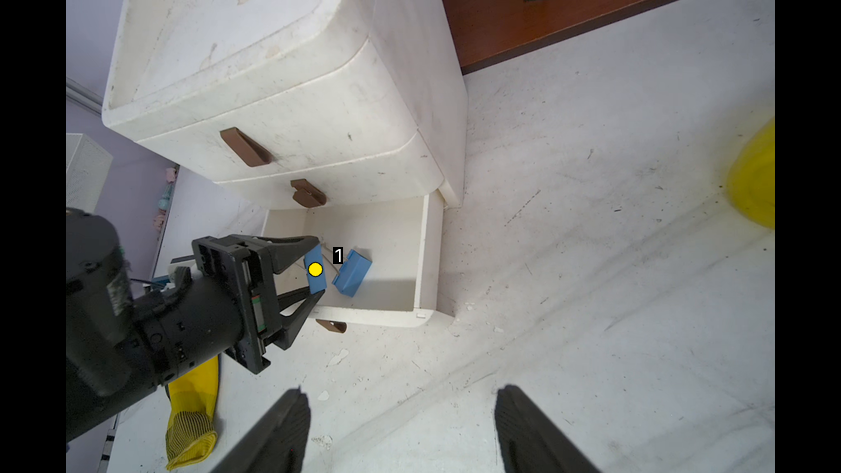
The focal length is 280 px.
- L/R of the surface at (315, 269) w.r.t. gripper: Left.
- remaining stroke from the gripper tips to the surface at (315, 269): 0.191 metres.
